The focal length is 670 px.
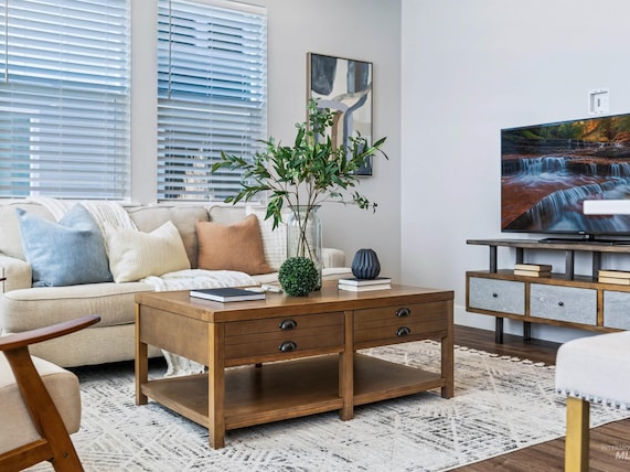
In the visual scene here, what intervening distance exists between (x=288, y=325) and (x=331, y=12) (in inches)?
139

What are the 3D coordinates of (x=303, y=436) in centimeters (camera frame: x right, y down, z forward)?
(-4, 74, 247)

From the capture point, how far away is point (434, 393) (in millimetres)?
3119

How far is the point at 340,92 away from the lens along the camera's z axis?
5337 millimetres

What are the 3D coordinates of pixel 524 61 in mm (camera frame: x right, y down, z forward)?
(1441, -1203, 4663)

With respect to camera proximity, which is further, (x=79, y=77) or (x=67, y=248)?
(x=79, y=77)

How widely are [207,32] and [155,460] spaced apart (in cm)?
335

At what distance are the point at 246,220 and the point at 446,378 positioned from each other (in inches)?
73.3

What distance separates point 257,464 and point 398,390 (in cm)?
85

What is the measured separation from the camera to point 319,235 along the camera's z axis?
2940mm

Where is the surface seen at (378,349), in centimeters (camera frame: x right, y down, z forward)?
(39, 69, 411)

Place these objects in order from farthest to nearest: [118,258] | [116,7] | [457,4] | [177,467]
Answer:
[457,4] > [116,7] > [118,258] > [177,467]

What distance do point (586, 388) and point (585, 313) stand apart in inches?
96.5

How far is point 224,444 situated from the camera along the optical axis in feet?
7.71

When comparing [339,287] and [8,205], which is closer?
[339,287]

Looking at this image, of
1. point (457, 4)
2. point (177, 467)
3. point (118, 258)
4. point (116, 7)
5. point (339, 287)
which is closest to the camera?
point (177, 467)

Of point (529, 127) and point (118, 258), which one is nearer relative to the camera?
point (118, 258)

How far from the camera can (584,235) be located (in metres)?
4.15

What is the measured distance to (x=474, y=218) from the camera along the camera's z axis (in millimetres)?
5053

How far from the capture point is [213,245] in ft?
13.6

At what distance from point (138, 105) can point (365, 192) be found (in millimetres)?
1961

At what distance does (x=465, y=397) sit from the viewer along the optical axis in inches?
119

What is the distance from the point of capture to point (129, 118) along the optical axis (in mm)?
4406
